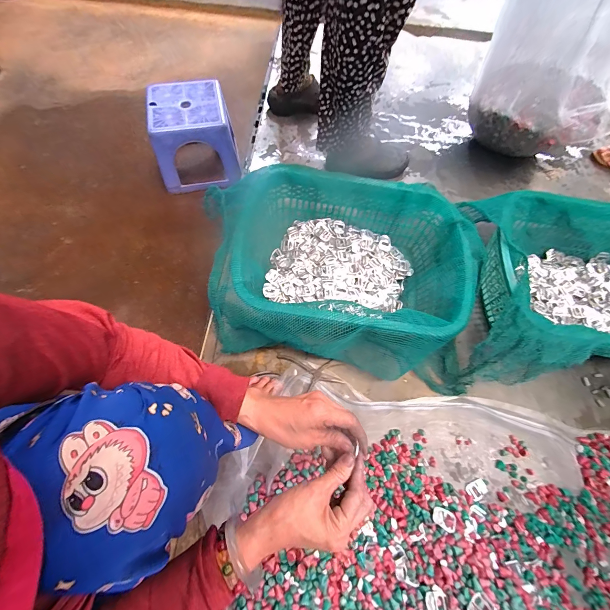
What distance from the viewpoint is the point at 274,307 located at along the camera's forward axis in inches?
20.83

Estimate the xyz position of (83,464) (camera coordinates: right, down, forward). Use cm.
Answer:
(-11.2, 8.1, 15.4)

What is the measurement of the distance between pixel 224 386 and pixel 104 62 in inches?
60.98

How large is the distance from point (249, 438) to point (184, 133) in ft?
2.74

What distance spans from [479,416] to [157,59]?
67.64 inches

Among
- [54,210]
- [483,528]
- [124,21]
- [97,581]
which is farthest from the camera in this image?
[124,21]

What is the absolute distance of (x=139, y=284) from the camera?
857mm

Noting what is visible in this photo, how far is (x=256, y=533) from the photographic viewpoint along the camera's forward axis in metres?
0.29

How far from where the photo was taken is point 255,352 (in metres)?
0.66

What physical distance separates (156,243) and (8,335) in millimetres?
770

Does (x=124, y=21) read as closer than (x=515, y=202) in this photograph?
No

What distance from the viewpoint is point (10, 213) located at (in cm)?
93.6

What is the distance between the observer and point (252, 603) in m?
0.46

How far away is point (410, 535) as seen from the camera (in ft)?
1.75

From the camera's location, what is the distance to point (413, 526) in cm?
53.9

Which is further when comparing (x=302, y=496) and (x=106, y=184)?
(x=106, y=184)

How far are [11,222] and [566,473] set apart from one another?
1.54 metres

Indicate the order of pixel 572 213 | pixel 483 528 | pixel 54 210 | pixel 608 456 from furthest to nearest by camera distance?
pixel 54 210 > pixel 572 213 > pixel 608 456 > pixel 483 528

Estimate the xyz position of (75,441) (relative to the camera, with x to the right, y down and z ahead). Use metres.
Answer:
(-0.122, 0.073, 0.161)

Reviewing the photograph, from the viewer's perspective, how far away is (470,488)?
1.892ft

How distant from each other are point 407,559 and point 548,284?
2.178 feet

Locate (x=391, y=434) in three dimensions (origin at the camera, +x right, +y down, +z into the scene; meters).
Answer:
(0.173, 0.258, 0.606)
